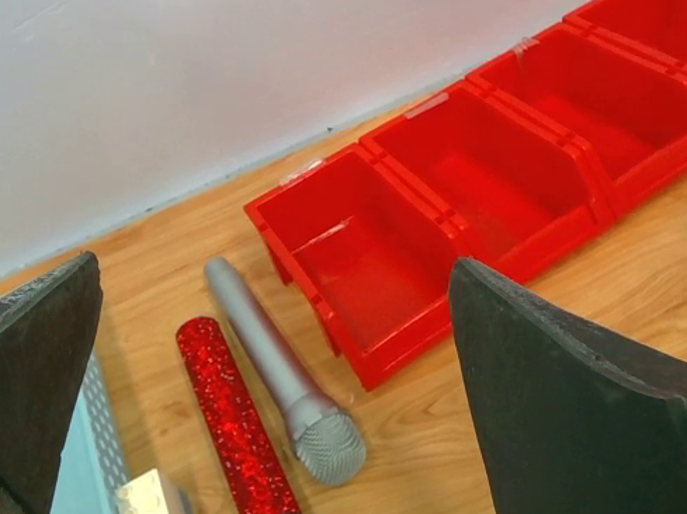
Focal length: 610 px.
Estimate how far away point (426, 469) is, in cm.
41.8
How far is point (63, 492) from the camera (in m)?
0.47
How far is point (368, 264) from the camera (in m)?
0.55
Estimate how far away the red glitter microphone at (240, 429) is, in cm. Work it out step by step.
Physical span ≈ 3.8 cm
Endpoints: (213, 443), (261, 420)
Span in pixels = sqrt((261 - 213)^2 + (443 - 420)^2) = 53 px
Depth = focal length * physical span / span in pixels = 610 * 3.8 / 53 = 43.7 cm
